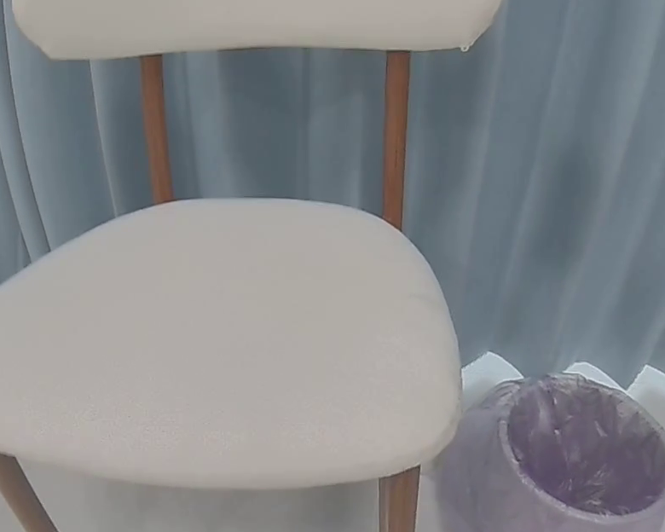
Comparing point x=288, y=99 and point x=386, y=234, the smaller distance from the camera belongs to point x=386, y=234.
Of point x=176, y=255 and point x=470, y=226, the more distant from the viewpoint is point x=470, y=226.
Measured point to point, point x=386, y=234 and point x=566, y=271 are 422 millimetres apart.
